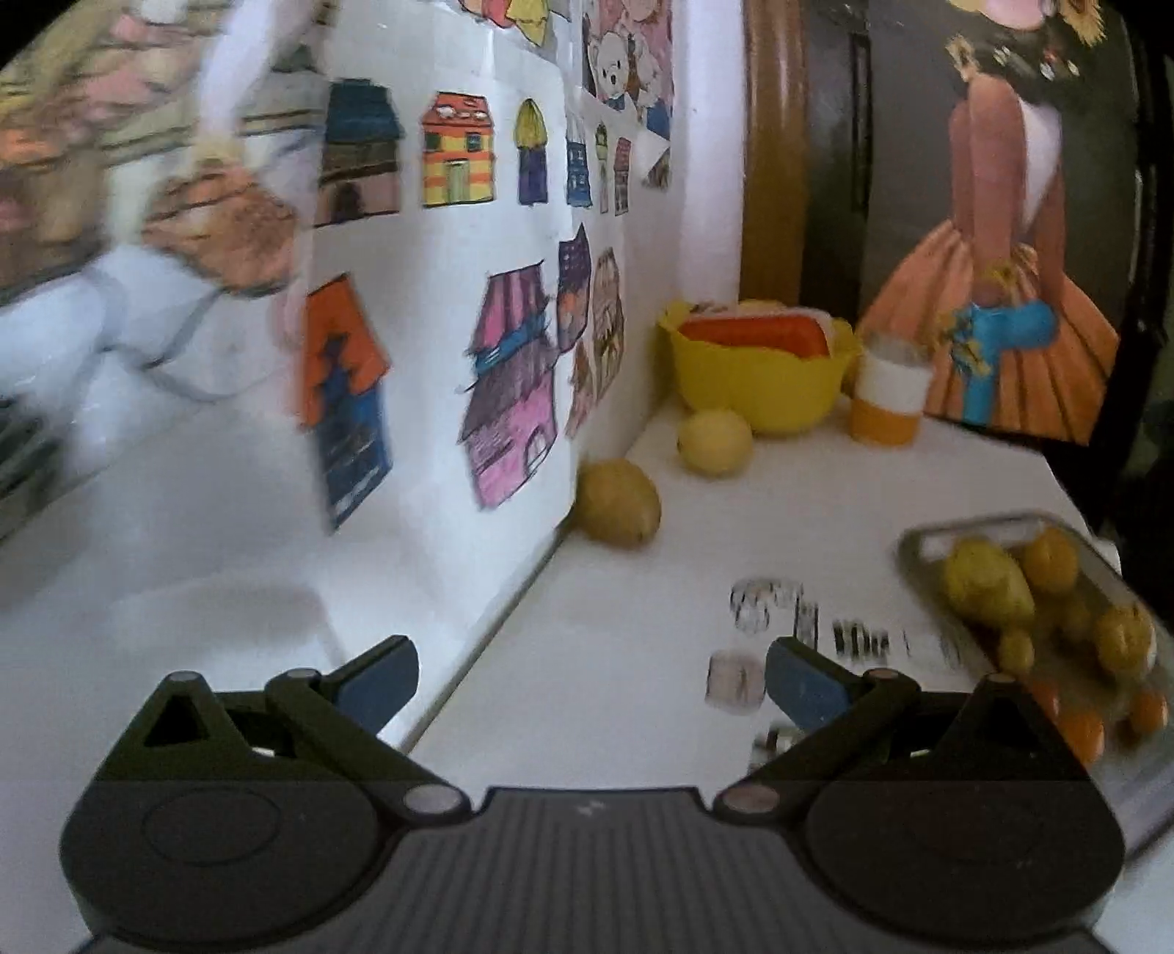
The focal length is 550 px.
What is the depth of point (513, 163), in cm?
19.5
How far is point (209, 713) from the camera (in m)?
0.068
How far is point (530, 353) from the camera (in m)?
0.254
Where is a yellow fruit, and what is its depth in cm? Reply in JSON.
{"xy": [714, 442], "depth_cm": 42.6}
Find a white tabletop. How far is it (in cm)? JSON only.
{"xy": [734, 514], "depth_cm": 40.0}
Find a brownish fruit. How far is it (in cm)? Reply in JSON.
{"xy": [618, 503], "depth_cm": 34.2}
